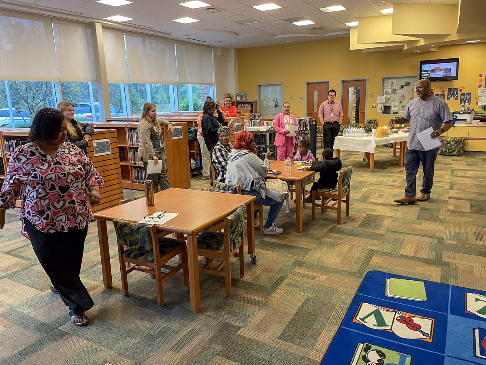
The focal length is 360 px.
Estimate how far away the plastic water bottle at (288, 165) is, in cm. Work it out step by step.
Opposite edges: (288, 157), (288, 174)
Physical span: about 21.5 cm
Span in pixels = 174 - 157 = 17 px
Depth = focal length * physical span / span in pixels = 360 * 21.5 / 17 = 455.3 cm
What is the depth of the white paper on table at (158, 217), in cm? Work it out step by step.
Opposite edges: (138, 223), (178, 214)
Physical span: about 31.0 cm
Span in pixels = sqrt((178 - 138)^2 + (223 - 214)^2) = 41 px
Depth = focal length * physical span / span in pixels = 360 * 31.0 / 41 = 272.2 cm
